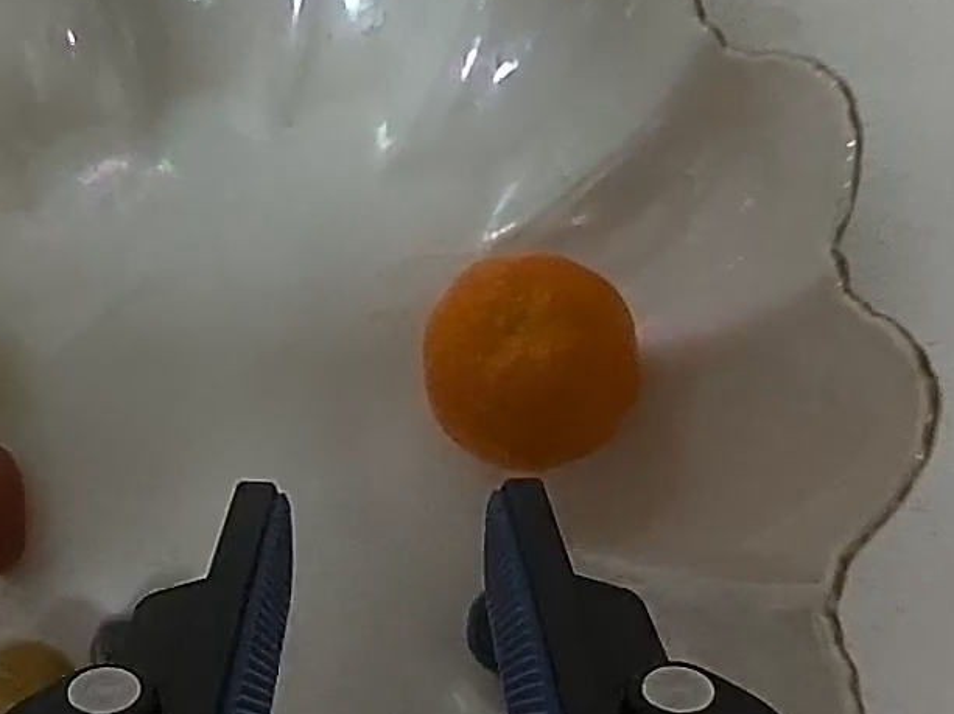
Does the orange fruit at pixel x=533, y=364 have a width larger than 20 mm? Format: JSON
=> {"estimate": true}
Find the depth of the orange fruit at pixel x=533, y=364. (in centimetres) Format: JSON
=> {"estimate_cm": 18.1}
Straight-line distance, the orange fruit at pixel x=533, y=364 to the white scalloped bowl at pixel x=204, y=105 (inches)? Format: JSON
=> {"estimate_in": 4.8}
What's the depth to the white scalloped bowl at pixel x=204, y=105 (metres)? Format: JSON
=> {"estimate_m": 0.252}
